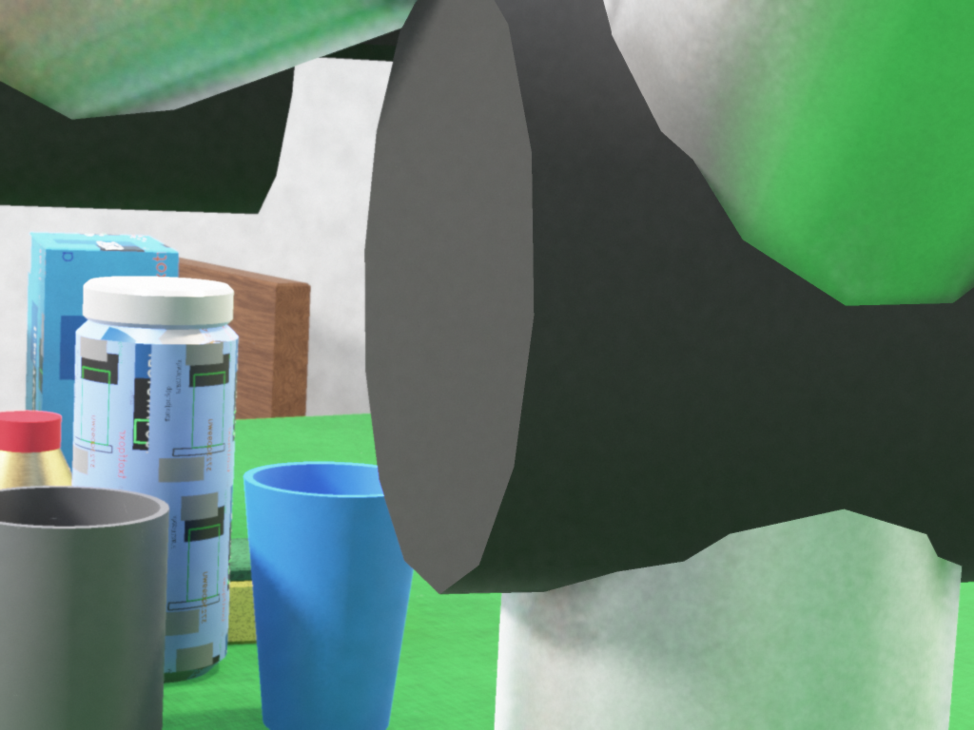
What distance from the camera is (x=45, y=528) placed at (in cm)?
65.3

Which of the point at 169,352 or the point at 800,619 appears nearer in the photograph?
the point at 800,619

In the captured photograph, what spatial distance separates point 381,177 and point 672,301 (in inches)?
3.62

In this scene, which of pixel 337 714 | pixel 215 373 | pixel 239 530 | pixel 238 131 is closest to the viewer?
pixel 238 131

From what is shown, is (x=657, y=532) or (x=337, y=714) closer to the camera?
(x=657, y=532)

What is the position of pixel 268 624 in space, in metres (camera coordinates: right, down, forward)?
(-0.078, 0.093, 0.704)

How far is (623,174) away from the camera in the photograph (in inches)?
10.70

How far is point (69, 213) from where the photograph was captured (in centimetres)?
338.9

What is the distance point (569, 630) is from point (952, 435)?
6.7 cm

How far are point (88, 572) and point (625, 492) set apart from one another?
40.9cm

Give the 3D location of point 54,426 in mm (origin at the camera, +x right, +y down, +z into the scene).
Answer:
(-182, 26, 829)

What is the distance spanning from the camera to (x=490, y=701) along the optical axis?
0.76 m

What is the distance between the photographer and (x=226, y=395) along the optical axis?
0.76 m

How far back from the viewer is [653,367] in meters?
0.27

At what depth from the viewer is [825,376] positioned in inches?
11.11

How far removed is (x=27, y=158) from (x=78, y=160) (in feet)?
0.03

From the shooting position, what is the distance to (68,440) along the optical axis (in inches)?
35.43
